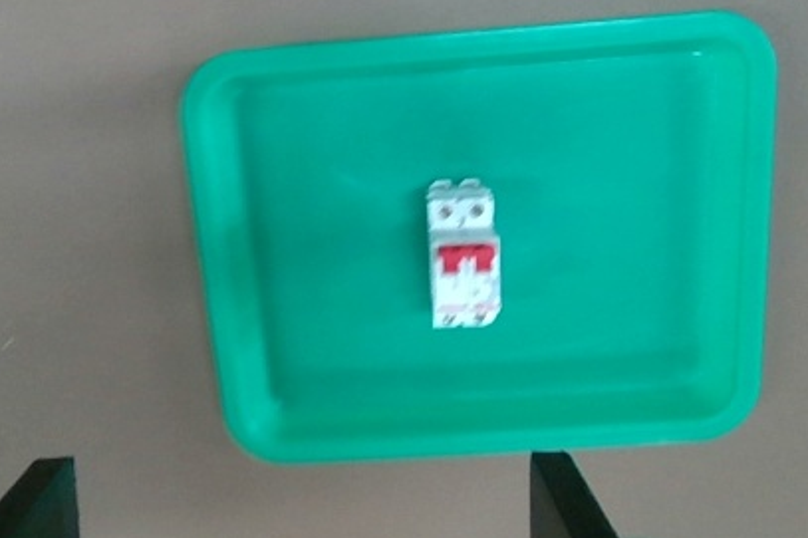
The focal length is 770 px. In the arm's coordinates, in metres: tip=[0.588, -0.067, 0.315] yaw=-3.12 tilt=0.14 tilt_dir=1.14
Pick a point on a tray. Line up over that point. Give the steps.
Tray: at (231, 304)
Going straight down, the gripper lands at: (363, 161)
Offset right in the image ≈ -0.081 m
Offset up in the image ≈ -0.086 m
Image right, in the arm's axes = (cos(yaw), sin(yaw)) = (cos(-3.12), sin(-3.12)) = (-1.000, -0.022)
Image up, in the arm's axes = (-sin(yaw), cos(yaw)) = (0.022, -1.000)
Move = offset right × image right + offset up × image up = -0.081 × (-1.000, -0.022) + (-0.086) × (0.022, -1.000) = (0.079, 0.088) m
New position = tip + move = (0.588, -0.067) + (0.079, 0.088) = (0.667, 0.021) m
Distance to move = √(0.079² + 0.088²) = 0.118 m
Lined up already (within 0.02 m)? 0.118 ≥ 0.02, so no
